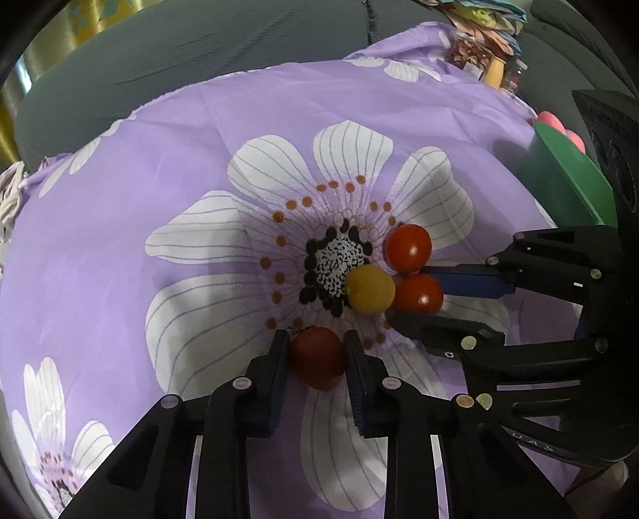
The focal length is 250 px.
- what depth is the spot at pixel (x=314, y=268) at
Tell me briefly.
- 12.9cm, roughly.
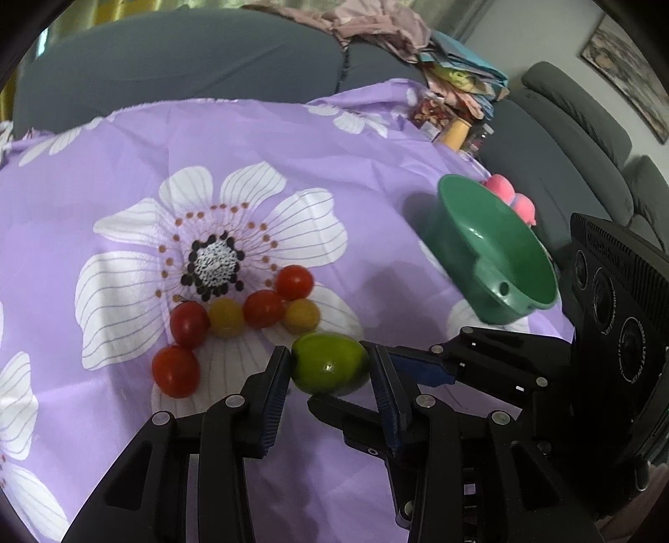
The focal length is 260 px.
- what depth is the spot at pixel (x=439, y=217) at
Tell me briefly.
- 24.1cm, roughly.
